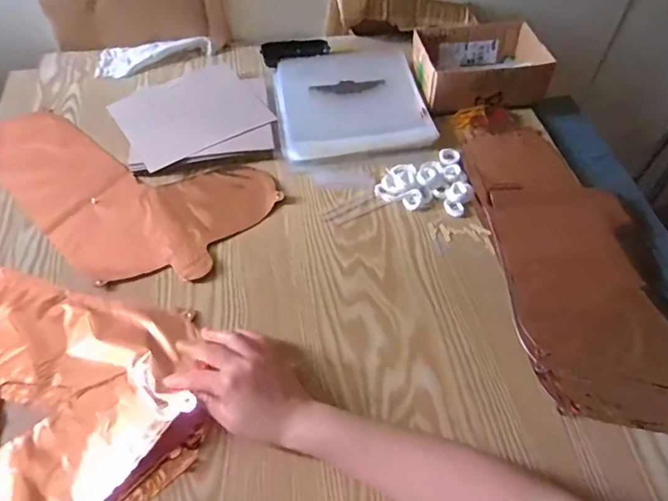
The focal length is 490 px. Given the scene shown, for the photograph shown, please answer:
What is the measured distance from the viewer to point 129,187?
0.656 meters

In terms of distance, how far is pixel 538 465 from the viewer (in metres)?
0.443

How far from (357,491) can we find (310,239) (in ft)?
0.957

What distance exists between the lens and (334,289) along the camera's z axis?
0.561 m

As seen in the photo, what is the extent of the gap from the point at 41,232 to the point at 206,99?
296mm

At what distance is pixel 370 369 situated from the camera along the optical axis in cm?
50.2

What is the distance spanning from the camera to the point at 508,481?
15.17 inches

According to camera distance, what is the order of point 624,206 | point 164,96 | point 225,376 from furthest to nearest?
1. point 164,96
2. point 624,206
3. point 225,376

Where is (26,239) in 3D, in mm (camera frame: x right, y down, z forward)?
(-375, -13, 601)

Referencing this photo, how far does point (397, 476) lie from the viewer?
399 mm

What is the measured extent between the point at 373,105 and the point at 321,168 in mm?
142

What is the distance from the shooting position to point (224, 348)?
0.471 m

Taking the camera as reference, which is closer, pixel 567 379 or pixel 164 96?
pixel 567 379

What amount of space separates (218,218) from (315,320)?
0.190 metres

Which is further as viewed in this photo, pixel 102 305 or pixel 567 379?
pixel 102 305

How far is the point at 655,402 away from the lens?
0.493 m

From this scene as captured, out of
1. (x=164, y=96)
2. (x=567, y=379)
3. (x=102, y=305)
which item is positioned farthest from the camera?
(x=164, y=96)

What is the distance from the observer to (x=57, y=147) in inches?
28.27

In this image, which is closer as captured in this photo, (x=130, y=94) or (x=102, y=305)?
(x=102, y=305)

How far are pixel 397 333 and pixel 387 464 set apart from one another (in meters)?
0.153

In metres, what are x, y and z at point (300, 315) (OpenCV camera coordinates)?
(-0.037, 0.073, 0.539)

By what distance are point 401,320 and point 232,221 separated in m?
0.245

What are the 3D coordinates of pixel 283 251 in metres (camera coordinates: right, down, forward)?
(-0.062, 0.001, 0.594)
